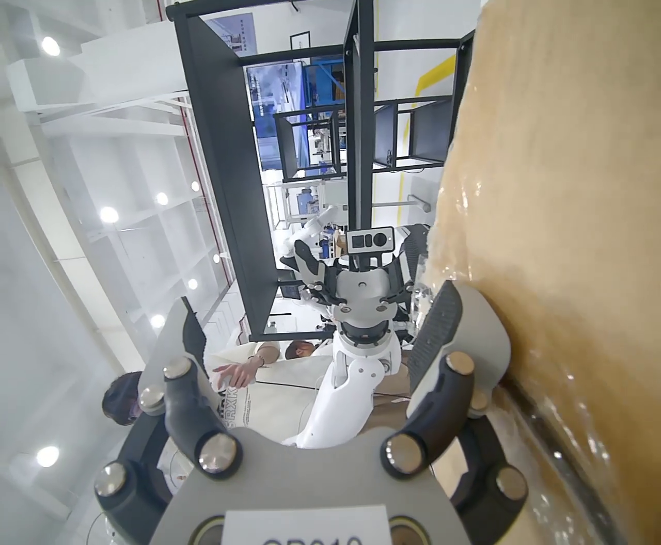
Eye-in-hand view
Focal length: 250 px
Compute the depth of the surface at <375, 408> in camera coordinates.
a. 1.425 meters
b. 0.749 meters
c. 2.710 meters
b
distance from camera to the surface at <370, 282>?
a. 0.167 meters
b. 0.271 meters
b
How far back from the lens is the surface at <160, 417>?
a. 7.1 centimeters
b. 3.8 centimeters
a
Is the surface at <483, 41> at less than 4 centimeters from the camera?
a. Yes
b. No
b
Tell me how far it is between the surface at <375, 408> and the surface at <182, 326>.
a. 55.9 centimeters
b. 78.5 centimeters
b
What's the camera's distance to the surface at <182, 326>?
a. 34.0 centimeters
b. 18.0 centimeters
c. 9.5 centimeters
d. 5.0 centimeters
c
